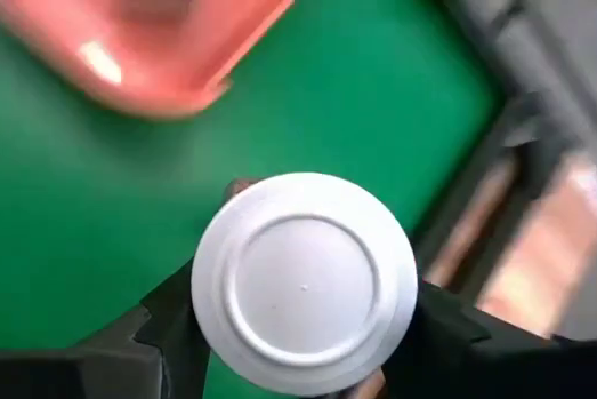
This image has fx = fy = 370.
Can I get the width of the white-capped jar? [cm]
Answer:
4.5
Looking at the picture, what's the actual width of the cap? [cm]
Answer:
4.5
